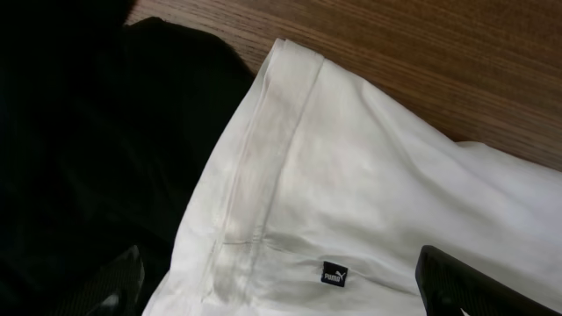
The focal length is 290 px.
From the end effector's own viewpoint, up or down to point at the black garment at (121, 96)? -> up
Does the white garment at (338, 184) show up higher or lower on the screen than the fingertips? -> higher
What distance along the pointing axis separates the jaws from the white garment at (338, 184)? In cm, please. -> about 9.2 cm
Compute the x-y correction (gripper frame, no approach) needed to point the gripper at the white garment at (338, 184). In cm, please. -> right: 3.8 cm / down: 2.7 cm
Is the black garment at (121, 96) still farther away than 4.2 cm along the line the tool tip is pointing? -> yes
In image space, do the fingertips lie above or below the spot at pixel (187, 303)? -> above
